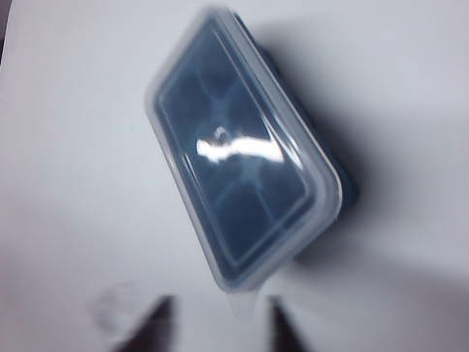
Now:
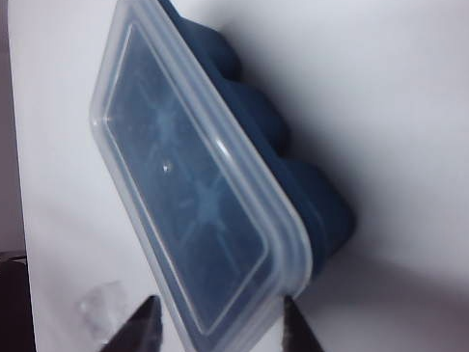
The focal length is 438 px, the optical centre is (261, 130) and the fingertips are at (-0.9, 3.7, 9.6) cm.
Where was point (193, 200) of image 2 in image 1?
[238, 162]
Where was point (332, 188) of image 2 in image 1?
[344, 163]
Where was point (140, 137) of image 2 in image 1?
[192, 114]
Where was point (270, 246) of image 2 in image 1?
[309, 188]
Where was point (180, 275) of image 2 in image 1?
[218, 221]
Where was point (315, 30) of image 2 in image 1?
[344, 52]
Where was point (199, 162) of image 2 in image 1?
[248, 135]
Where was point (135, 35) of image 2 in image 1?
[208, 37]
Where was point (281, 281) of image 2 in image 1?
[316, 216]
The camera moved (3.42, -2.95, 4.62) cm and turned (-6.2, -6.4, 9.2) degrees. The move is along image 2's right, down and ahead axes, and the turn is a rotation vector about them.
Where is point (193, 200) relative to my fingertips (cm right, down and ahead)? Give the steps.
Match in image 1: (238, 162)
Lens distortion: small
With the camera's turn undone = (238, 162) rotated by (6.2, 6.4, -9.2) degrees = (288, 114)
Shift in x = 288 − 193 = 95 px
Pixels from centre = 288 − 261 = 27 px
Depth = (focal length × move right − pixels from centre × move ahead) / shift = (438 × 3.42 − 27 × 4.62) / 95 = (1497.96 − 124.74) / 95 = 1373.22 / 95 = 14.5 cm
Right of the camera = (x − centre x) × depth / focal length = (193 − 261) × 14.5 / 438 = -2.3 cm
Down from the camera = (y − centre y) × depth / focal length = (200 − 130) × 14.5 / 438 = 2.3 cm
From the fingertips = (right, down, depth) − fingertips = (-2.3, 2.3, 14.5) − (-0.9, 3.7, 9.6) = (-1.4, -1.4, 4.9) cm
Between the fingers? no
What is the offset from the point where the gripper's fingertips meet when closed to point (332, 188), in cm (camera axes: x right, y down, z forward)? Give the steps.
Match in image 1: (344, 163)
Lens distortion: small
With the camera's turn undone = (344, 163) rotated by (6.2, 6.4, -9.2) degrees = (396, 98)
Shift in y = 98 − 188 = -90 px
Pixels from centre = 98 − 130 = -32 px
Depth = (focal length × move down − pixels from centre × move ahead) / shift = (438 × (-2.95) − (-32) × 4.62) / (-90) = (-1292.1 − (-147.84)) / (-90) = -1144.26 / (-90) = 12.7 cm
Right of the camera = (x − centre x) × depth / focal length = (332 − 261) × 12.7 / 438 = 2.1 cm
Down from the camera = (y − centre y) × depth / focal length = (188 − 130) × 12.7 / 438 = 1.7 cm
From the fingertips = (right, down, depth) − fingertips = (2.1, 1.7, 12.7) − (-0.9, 3.7, 9.6) = (3.0, -2.0, 3.1) cm
Between the fingers? no
